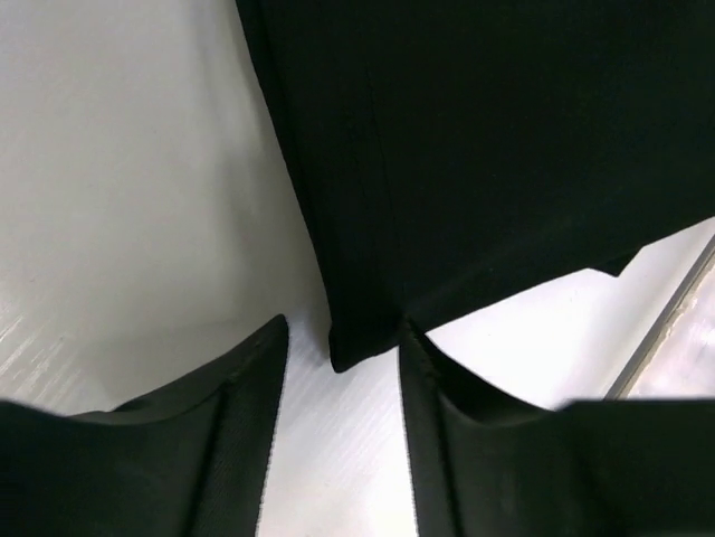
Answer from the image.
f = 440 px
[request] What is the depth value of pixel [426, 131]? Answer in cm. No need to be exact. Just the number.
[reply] 15
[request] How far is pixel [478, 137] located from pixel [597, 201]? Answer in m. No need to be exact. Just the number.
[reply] 0.08
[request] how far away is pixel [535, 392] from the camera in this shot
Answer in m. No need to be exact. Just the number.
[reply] 0.26
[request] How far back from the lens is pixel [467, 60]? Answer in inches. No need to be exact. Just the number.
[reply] 6
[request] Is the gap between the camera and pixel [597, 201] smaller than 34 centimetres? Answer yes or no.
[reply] Yes.
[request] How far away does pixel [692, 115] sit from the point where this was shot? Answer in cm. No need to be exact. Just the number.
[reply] 22
